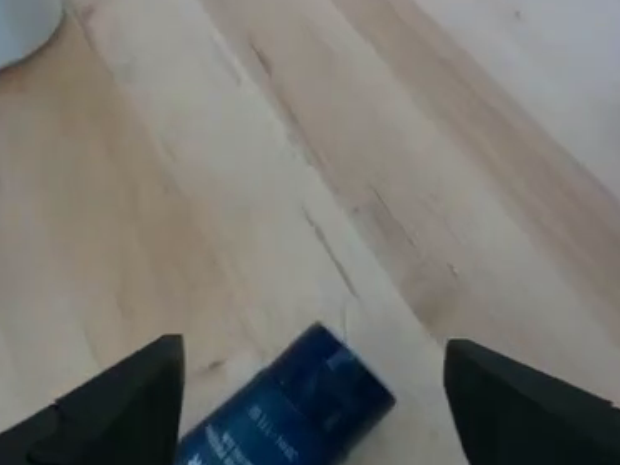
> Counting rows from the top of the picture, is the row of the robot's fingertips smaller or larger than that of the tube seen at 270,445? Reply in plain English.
The row number is smaller for the robot's fingertips.
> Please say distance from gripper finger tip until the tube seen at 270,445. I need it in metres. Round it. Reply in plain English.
The Euclidean distance from the gripper fingertips to the tube seen at 270,445 is 0.03 m.
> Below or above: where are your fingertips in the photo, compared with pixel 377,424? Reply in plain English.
In the photo, the fingertips are above pixel 377,424.
